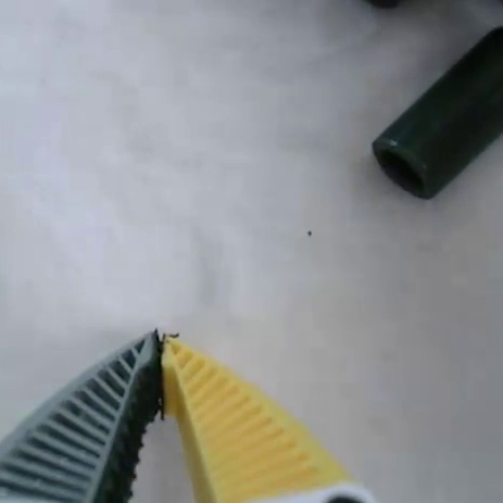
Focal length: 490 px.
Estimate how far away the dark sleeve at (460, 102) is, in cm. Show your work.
Real span ≈ 2.2 cm
Endpoints: (439, 79), (495, 139)
Apparent span = √((495 − 439)² + (139 − 79)²) = 82 px
Distance from the camera = focal length × real span ÷ apparent span = 490 × 2.2 ÷ 82 = 13.1 cm
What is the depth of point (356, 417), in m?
0.14
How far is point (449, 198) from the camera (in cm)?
14.1
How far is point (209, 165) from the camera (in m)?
0.15
